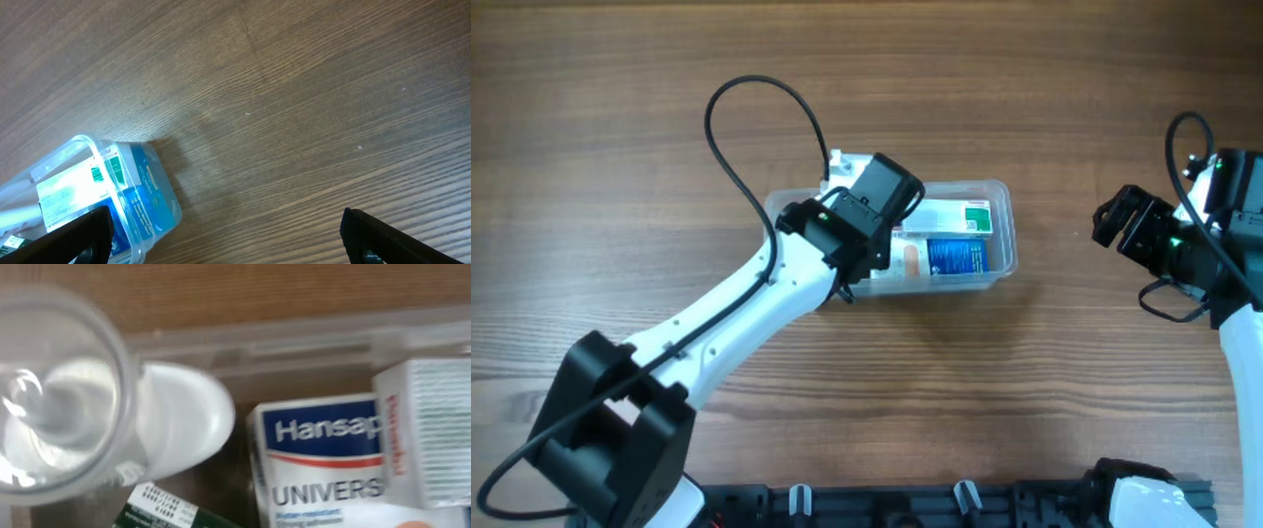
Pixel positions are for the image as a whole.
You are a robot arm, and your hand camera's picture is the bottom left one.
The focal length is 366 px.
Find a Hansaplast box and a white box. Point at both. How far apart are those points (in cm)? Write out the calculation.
Hansaplast box: pixel (318, 481), depth: about 14.3 cm
White box: pixel (469, 426), depth: about 11.9 cm
Gap across the image: about 4.7 cm
Depth gap = 14.3 - 11.9 = 2.4 cm
Total distance = sqrt(gap across the image^2 + depth gap^2) = sqrt(4.7^2 + 2.4^2) = 5.3 cm
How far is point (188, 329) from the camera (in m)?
0.193
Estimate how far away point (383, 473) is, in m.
0.141
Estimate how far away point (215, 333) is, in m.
0.192
